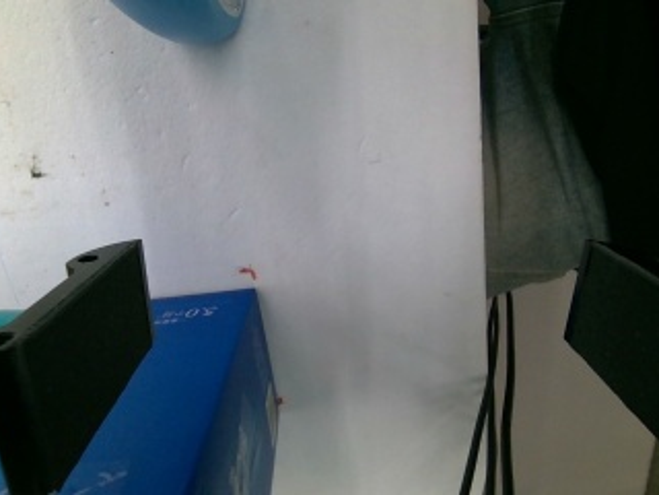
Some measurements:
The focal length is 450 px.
Operator: what is distance of the box located at (192, 411) to the camera
(in millimeters)
Robot: 171 millimetres or so.
Operator: depth from camera for the spot at (361, 366)
(in millimeters)
Robot: I'd say 299 millimetres.
Operator: How far away does the spot at (394, 77) sit from the point where this was shot in millimeters?
Robot: The spot at (394, 77) sits about 243 millimetres away.
Operator: what depth is the spot at (169, 434) at
(in millimeters)
Robot: 160 millimetres from the camera.
Operator: Give the depth of the spot at (93, 403) relative to the camera. (in millimeters)
Robot: Around 77 millimetres.
Operator: What's the straight distance from the box located at (192, 411) over to the spot at (93, 403) in millimeters?
Robot: Somewhere around 101 millimetres.
Operator: How far is the spot at (394, 77) away from the spot at (540, 378) in millimeters?
Robot: That's roughly 1046 millimetres.
Operator: Which is nearest the camera out of the spot at (87, 355) and the spot at (540, 378)?
Robot: The spot at (87, 355) sits closer.
